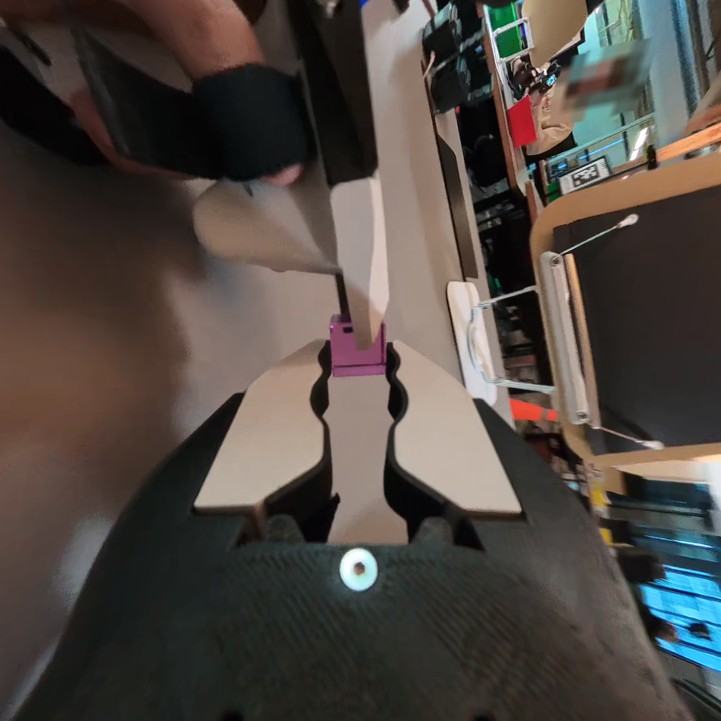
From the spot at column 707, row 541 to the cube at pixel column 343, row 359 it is 810 centimeters.
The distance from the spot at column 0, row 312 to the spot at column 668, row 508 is 737 centimeters.
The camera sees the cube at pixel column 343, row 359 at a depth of 13 centimeters.
